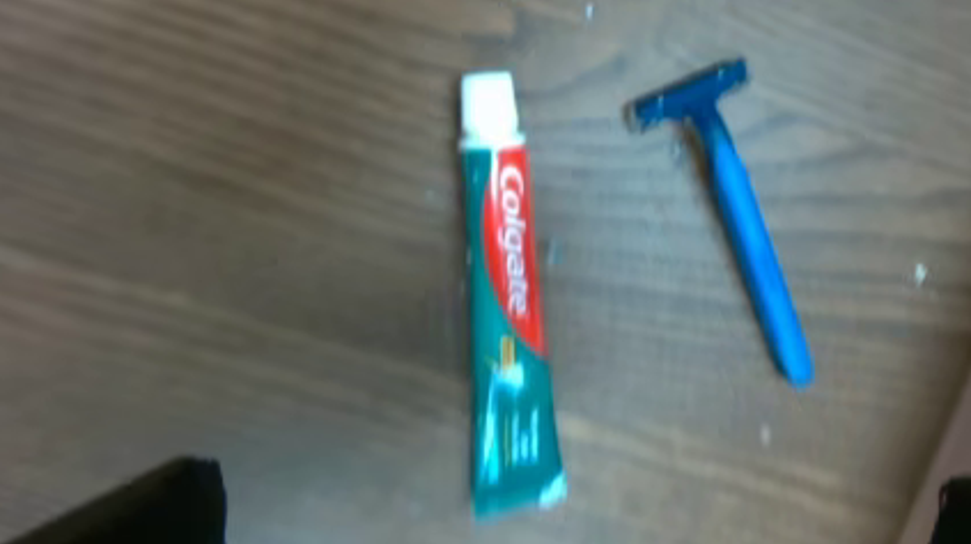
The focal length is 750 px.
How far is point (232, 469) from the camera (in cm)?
24.9
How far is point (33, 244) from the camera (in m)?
0.23
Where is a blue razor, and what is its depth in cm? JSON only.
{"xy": [680, 102], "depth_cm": 24.8}
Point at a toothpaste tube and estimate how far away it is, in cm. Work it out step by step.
Position in the image: (517, 455)
Edge pixels: (505, 73), (520, 505)
Size in the image = √((520 − 505)² + (505 − 73)²) = 432 px
Actual size ≈ 14.5 cm
Depth = focal length × actual size / size in the image = 750 × 14.5 / 432 = 25.2 cm
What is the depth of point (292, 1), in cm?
23.6
